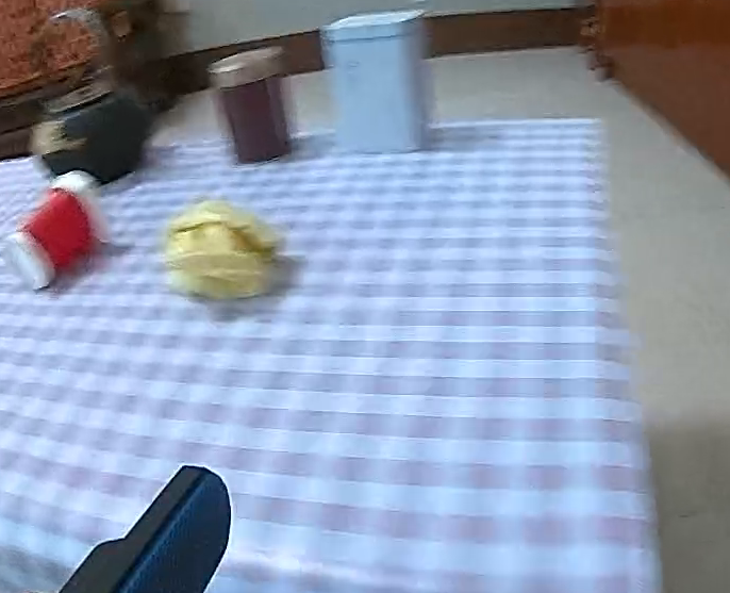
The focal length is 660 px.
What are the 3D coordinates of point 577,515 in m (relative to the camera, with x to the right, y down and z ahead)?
(0.082, 0.089, 0.241)

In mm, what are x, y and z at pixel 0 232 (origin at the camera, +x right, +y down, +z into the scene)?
(-396, -64, 621)

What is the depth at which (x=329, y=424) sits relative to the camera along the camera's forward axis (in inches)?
12.40

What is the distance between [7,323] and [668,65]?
68.82 inches

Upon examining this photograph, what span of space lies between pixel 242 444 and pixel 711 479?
26.67 inches

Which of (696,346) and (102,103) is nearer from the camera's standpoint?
(102,103)

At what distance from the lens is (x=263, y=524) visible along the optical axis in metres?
0.268

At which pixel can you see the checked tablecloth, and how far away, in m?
(334, 381), 0.341 m

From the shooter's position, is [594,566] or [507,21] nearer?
[594,566]

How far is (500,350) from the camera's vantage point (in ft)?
1.106

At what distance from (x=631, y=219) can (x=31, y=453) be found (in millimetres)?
1275

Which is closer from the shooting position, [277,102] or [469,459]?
[469,459]

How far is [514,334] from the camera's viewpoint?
1.137 ft

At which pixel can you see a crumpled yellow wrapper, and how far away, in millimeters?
[225,248], 412 millimeters

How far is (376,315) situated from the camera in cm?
38.5

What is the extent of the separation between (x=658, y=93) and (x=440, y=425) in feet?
5.836

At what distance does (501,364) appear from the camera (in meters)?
0.328

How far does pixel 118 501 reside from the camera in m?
0.292

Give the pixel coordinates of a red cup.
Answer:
(60, 232)

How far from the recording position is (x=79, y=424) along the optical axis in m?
0.346
